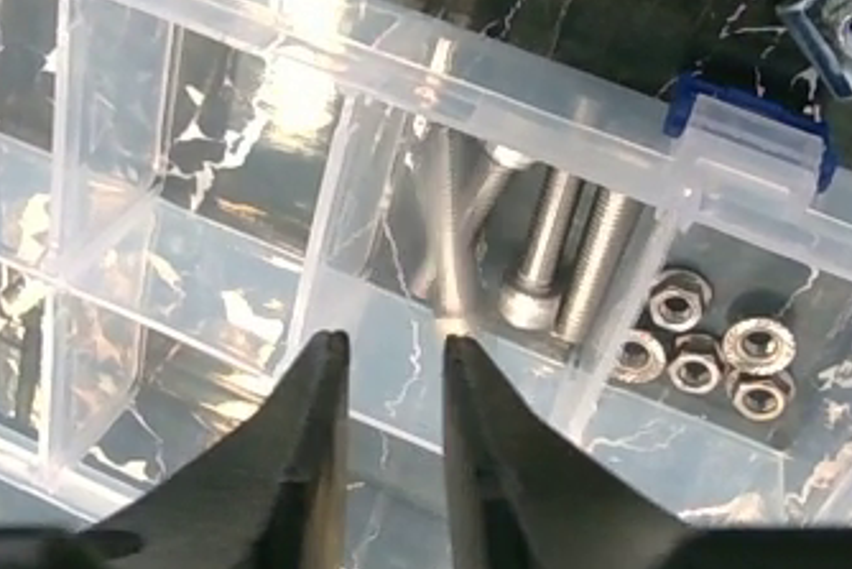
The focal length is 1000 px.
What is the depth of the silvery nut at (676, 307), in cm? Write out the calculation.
Actual span ≈ 1.2 cm
Endpoints: (665, 330), (694, 273)
Apparent span = sqrt((694 - 665)^2 + (330 - 273)^2) = 64 px
Distance = focal length * actual span / apparent span = 1000 * 1.2 / 64 = 18.8 cm
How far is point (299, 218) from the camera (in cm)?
21.8
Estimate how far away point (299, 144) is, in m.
0.21
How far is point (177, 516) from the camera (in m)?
0.08
